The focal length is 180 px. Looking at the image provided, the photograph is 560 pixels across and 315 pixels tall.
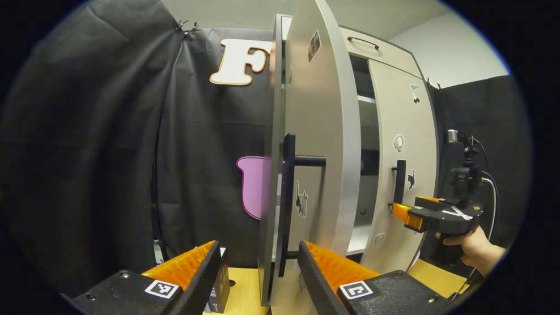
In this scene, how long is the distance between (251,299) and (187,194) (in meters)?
0.537

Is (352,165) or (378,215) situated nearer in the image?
(352,165)

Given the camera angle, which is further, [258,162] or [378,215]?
[258,162]

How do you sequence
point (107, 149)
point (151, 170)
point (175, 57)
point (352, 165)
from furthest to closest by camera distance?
point (175, 57), point (151, 170), point (107, 149), point (352, 165)

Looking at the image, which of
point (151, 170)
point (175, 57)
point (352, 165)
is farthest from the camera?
point (175, 57)

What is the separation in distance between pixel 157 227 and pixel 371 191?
89.3cm

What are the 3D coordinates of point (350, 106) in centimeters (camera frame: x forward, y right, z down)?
(11.4, 4.9, -3.9)

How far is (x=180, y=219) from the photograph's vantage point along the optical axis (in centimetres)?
59.6

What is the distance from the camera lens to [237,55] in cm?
67.3

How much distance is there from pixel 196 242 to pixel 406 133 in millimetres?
883

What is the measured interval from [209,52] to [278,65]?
52.3cm

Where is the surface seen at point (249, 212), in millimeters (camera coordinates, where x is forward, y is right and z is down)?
(688, -121, 252)

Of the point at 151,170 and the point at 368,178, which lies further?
the point at 368,178

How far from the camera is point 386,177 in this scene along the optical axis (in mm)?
384

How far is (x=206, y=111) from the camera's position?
2.161ft

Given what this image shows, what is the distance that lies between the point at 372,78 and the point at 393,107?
104 mm

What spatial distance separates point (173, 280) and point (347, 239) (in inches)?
4.66

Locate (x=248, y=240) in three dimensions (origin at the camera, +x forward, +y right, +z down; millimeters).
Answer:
(691, -127, 403)

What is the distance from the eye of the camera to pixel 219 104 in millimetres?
669

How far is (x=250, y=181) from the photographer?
0.694 metres

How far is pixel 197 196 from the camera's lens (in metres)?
0.647

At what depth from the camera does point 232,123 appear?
0.680 meters

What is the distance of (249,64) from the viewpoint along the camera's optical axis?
0.688 m
